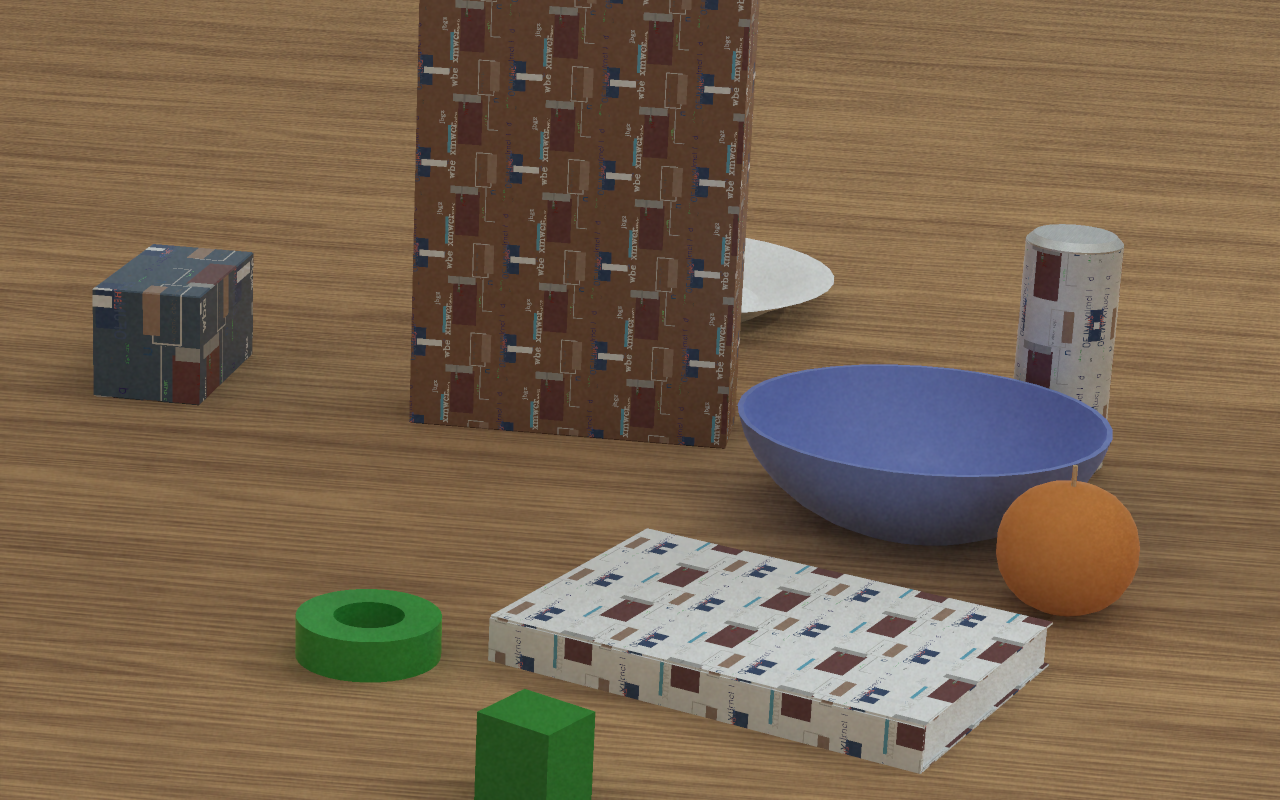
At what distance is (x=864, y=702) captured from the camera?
1.20m

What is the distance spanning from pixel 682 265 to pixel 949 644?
369 millimetres

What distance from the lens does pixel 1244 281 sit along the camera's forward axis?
79.52 inches

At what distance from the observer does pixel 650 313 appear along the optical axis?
157.4cm

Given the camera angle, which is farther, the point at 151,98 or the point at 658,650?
the point at 151,98

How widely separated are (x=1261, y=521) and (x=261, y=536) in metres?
0.53

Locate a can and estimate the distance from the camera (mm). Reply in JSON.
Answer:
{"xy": [1070, 311], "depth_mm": 1533}

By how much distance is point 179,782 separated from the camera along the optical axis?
1.14 m

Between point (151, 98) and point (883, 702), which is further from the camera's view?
point (151, 98)

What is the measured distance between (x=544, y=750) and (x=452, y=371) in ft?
1.70

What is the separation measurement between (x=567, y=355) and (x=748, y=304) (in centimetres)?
31.6

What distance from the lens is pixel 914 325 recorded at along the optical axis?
73.37 inches

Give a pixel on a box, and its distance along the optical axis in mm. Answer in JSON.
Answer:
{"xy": [172, 324], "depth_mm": 1611}

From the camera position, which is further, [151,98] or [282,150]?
[151,98]

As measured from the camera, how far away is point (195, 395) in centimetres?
162.2

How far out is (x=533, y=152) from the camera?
5.107 ft

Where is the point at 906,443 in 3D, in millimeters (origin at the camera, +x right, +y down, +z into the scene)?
(146, 24, 1556)

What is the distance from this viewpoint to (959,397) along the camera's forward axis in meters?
1.56

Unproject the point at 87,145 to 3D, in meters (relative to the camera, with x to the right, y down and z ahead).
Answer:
(-0.441, -0.203, 2.273)
